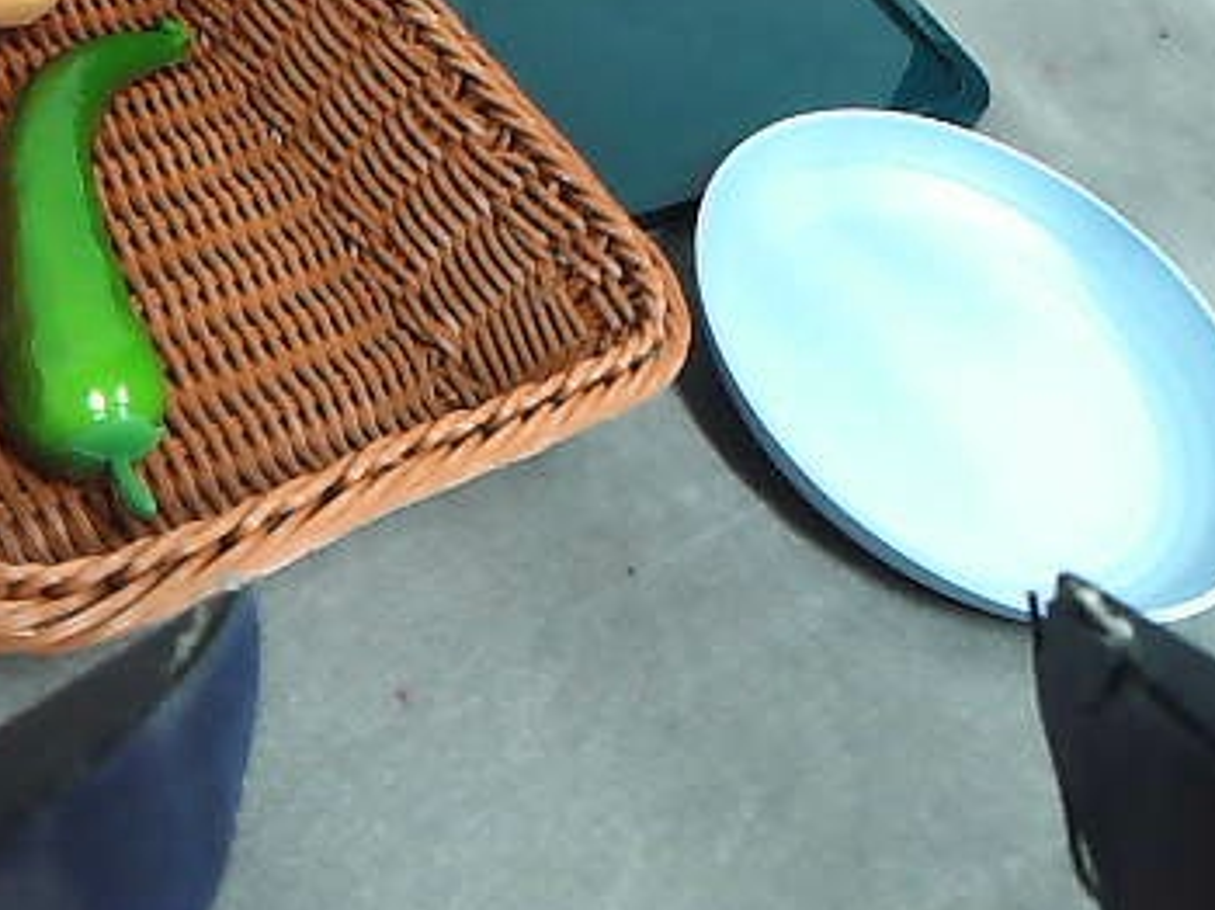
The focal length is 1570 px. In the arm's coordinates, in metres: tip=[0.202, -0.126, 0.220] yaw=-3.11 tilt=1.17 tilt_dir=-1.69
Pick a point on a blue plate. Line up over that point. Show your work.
Blue plate: at (970, 362)
Where the gripper would land: below the picture
Offset right in the picture: about 0.185 m
Offset up in the picture: about 0.278 m
Picture right, in the arm's axes = (cos(yaw), sin(yaw)) = (cos(-3.11), sin(-3.11)) = (-1.000, -0.032)
Picture up, in the arm's axes = (-sin(yaw), cos(yaw)) = (0.032, -1.000)
Move = offset right * picture right + offset up * picture up = 0.185 * (-1.000, -0.032) + 0.278 * (0.032, -1.000) = (-0.176, -0.284) m
New position = tip + move = (0.202, -0.126) + (-0.176, -0.284) = (0.026, -0.410) m
Distance to move = sqrt((-0.176)^2 + (-0.284)^2) = 0.334 m
Already lined up (within 0.02 m)? 0.334 >= 0.02, so no
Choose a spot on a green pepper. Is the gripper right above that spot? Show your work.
Green pepper: at (78, 356)
Where the gripper would land: below the picture
Offset right in the picture: about -0.073 m
Offset up in the picture: about 0.162 m
Picture right, in the arm's axes = (cos(yaw), sin(yaw)) = (cos(-3.11), sin(-3.11)) = (-1.000, -0.032)
Picture up, in the arm's axes = (-sin(yaw), cos(yaw)) = (0.032, -1.000)
Move = offset right * picture right + offset up * picture up = -0.073 * (-1.000, -0.032) + 0.162 * (0.032, -1.000) = (0.078, -0.160) m
New position = tip + move = (0.202, -0.126) + (0.078, -0.160) = (0.280, -0.286) m
Distance to move = sqrt(0.078^2 + (-0.160)^2) = 0.178 m
Lined up (within 0.02 m)? 0.178 >= 0.02, so no
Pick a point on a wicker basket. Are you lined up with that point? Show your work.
Wicker basket: at (394, 286)
Where the gripper would land: below the picture
Offset right in the picture: about -0.006 m
Offset up in the picture: about 0.231 m
Picture right, in the arm's axes = (cos(yaw), sin(yaw)) = (cos(-3.11), sin(-3.11)) = (-1.000, -0.032)
Picture up, in the arm's axes = (-sin(yaw), cos(yaw)) = (0.032, -1.000)
Move = offset right * picture right + offset up * picture up = -0.006 * (-1.000, -0.032) + 0.231 * (0.032, -1.000) = (0.013, -0.231) m
New position = tip + move = (0.202, -0.126) + (0.013, -0.231) = (0.215, -0.357) m
Distance to move = sqrt(0.013^2 + (-0.231)^2) = 0.231 m
Lined up (within 0.02 m)? 0.231 >= 0.02, so no
